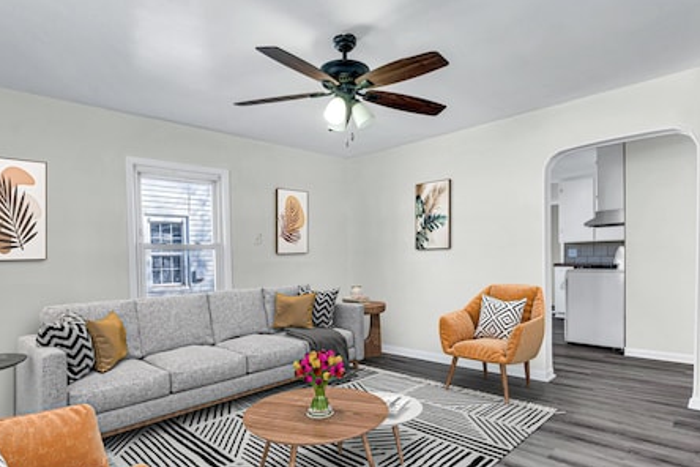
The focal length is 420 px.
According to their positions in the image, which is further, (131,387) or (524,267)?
(524,267)

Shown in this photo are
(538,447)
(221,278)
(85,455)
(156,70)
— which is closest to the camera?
(85,455)

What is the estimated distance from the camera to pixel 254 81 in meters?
3.34

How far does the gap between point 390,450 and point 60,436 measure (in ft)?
5.98

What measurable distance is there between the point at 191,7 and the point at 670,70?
3406 mm

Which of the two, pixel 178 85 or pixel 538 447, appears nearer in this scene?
pixel 538 447

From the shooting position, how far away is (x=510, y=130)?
439 cm

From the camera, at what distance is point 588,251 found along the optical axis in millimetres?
5660

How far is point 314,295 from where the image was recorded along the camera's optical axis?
4.55m

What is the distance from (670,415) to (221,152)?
4746 mm

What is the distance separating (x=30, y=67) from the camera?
9.99 ft

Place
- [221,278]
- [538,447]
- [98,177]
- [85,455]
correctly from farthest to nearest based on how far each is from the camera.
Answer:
[221,278] → [98,177] → [538,447] → [85,455]

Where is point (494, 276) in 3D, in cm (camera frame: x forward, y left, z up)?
(446, -154, -48)

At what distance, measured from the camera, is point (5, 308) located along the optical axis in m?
3.29

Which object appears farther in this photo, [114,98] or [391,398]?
[114,98]

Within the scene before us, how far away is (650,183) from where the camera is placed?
497 cm

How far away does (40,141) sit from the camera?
139 inches

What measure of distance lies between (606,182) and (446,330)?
315cm

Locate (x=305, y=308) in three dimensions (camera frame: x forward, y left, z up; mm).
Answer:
(4428, 475, -810)

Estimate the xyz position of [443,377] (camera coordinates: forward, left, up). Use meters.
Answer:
(4.24, -0.97, -1.50)

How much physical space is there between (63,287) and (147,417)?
146 centimetres

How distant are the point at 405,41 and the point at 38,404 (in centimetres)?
326

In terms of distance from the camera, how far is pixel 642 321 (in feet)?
16.1
